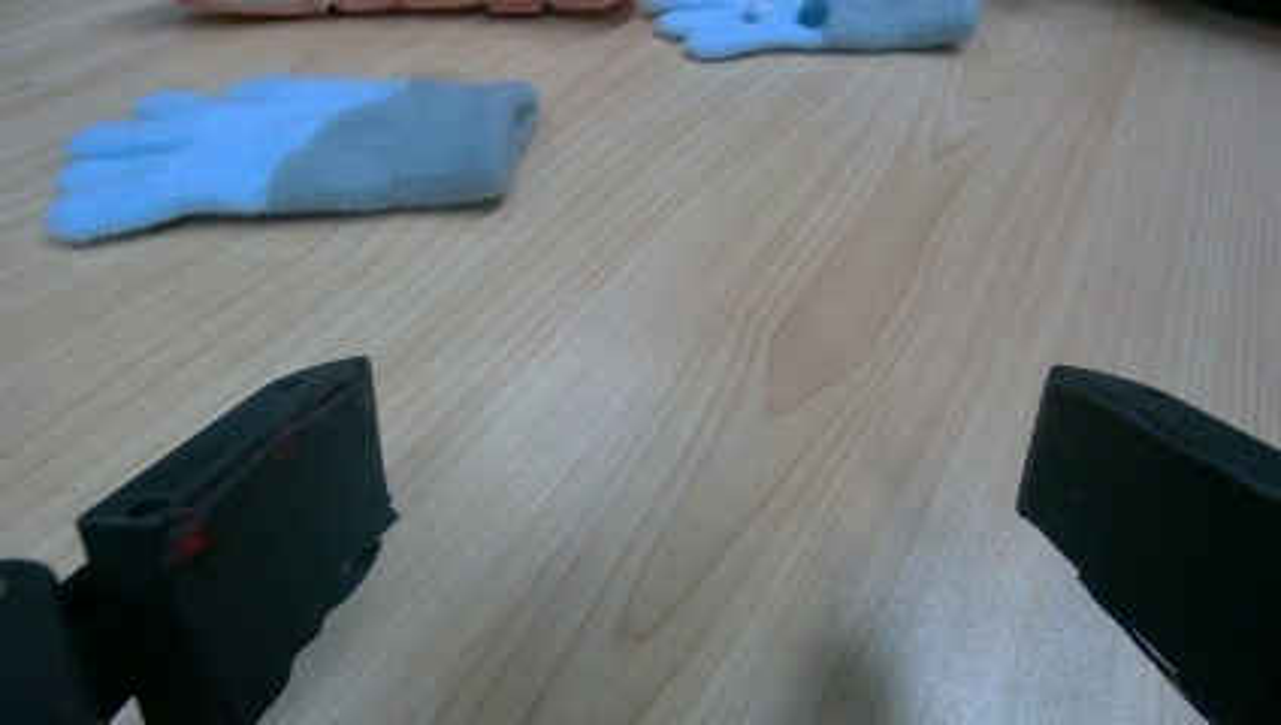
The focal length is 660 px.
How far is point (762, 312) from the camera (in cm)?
16.8
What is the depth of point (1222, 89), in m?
0.26
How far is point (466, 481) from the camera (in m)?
0.13
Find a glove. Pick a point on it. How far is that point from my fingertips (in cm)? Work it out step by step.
Where the fingertips would meet: pixel (696, 406), depth ≈ 11.4 cm
Glove: pixel (294, 143), depth ≈ 19.0 cm
Ahead = object depth - fingertip depth = 19.0 - 11.4 = 7.6 cm
Right of the fingertips ≈ -11.1 cm
Down from the fingertips ≈ -7.2 cm
Straight-line distance = sqrt(ahead^2 + right^2 + down^2) = sqrt(7.6^2 + (-11.1)^2 + (-7.2)^2) = 15.3 cm
